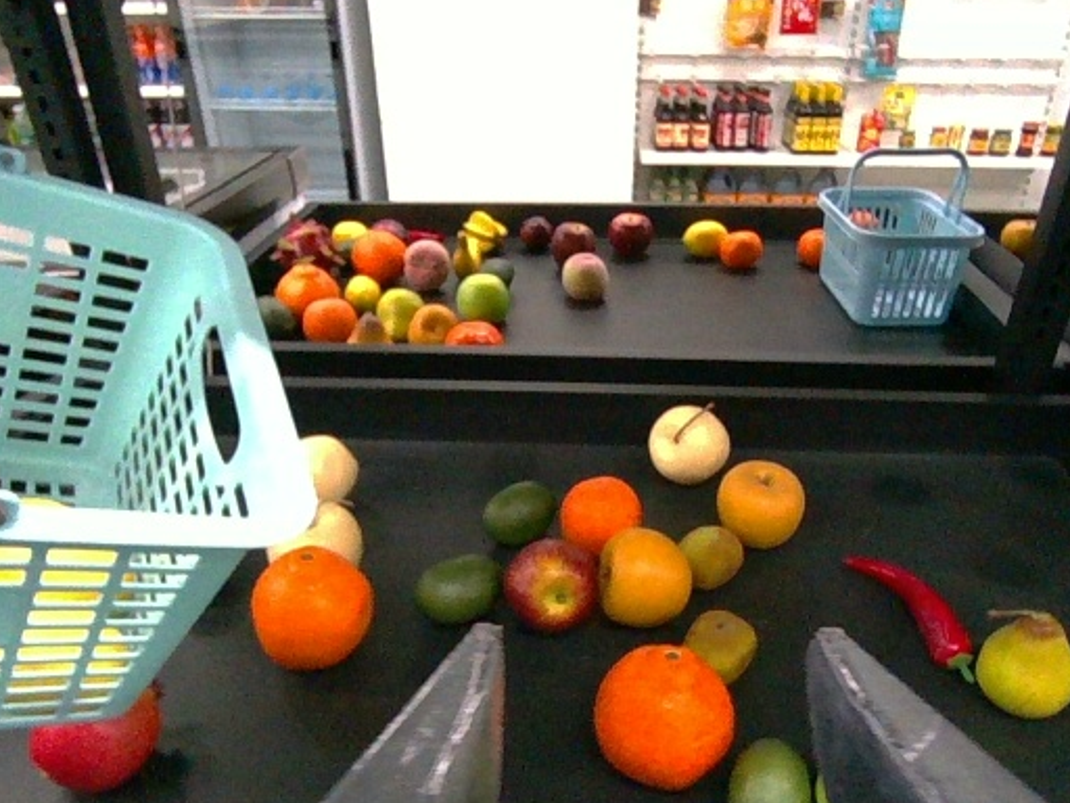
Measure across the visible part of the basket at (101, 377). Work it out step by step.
Physical size ≈ 29.5 cm
Opposite edges: (114, 195), (114, 714)
Apparent size = 714 − 195 = 519 px
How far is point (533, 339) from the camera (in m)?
1.299
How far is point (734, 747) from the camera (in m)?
0.623
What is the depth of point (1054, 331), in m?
0.996
